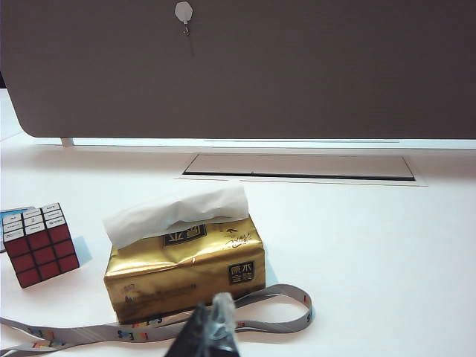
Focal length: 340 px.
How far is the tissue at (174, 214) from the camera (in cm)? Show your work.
Actual size ≈ 12.8 cm
Endpoints: (106, 231), (246, 198)
Size in the image = √((246 - 106)² + (231 - 198)²) = 144 px
Depth = focal length × actual size / size in the image = 340 × 12.8 / 144 = 30.2 cm
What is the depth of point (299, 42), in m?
0.56
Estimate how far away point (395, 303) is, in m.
0.30
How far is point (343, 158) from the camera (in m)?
0.61
